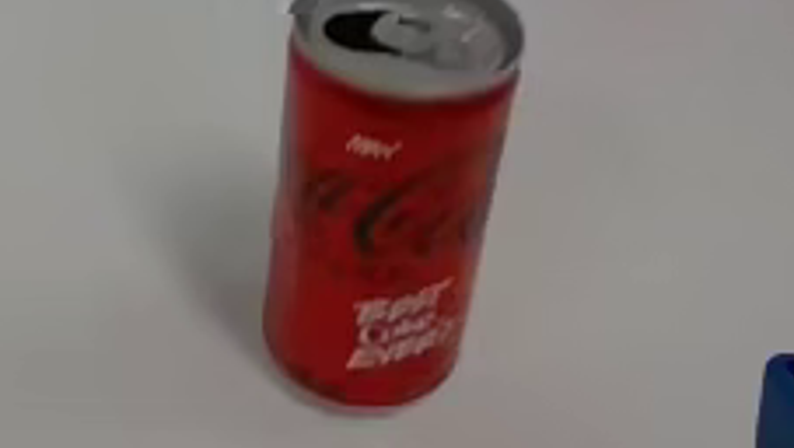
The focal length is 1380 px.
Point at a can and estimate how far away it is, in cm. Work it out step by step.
Position in the image: (397, 187)
Endpoints: (276, 174), (492, 198)
Size in the image = √((492 - 276)² + (198 - 174)²) = 217 px
Actual size ≈ 5.0 cm
Depth = focal length · actual size / size in the image = 1380 · 5.0 / 217 = 31.8 cm
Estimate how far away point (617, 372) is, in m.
0.354
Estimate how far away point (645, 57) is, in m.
0.478
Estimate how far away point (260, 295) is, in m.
0.373
